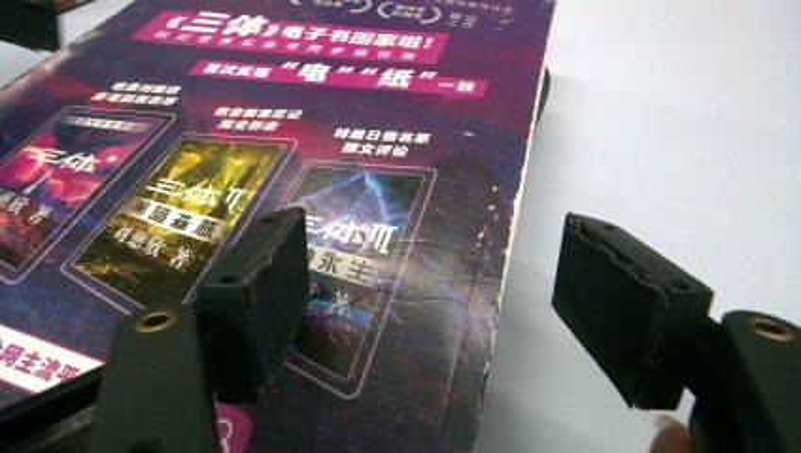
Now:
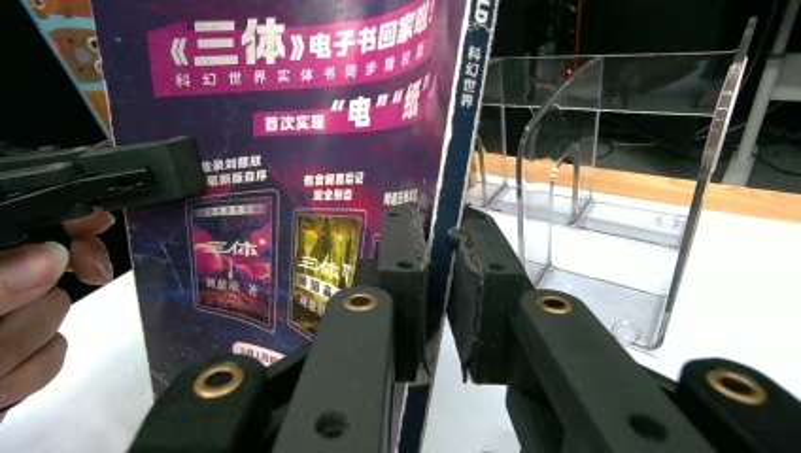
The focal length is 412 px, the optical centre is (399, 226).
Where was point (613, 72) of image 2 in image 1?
out of view
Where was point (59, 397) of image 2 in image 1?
out of view
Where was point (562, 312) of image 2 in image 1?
on the gripper
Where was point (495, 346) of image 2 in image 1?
on the gripper
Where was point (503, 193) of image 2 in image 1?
out of view
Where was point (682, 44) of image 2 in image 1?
out of view
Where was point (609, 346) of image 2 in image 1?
on the gripper
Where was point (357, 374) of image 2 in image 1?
on the gripper
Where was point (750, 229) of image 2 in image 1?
out of view
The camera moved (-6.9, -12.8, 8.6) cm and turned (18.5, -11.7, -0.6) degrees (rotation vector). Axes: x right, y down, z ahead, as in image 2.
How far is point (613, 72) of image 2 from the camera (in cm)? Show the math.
In image 1: out of view, so can't triangulate
Depth by eye ≈ 28.6 cm
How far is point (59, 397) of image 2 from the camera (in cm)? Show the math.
In image 1: out of view, so can't triangulate
Depth by eye ≈ 28.1 cm
